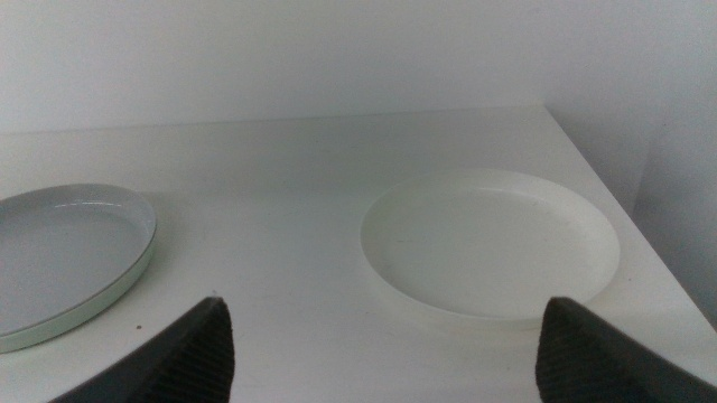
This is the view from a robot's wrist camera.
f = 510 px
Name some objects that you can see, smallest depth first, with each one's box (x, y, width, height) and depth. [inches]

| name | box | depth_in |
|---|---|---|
| white round plate | [361, 169, 259, 159] | 15.0 |
| white round plate | [0, 185, 156, 168] | 16.0 |

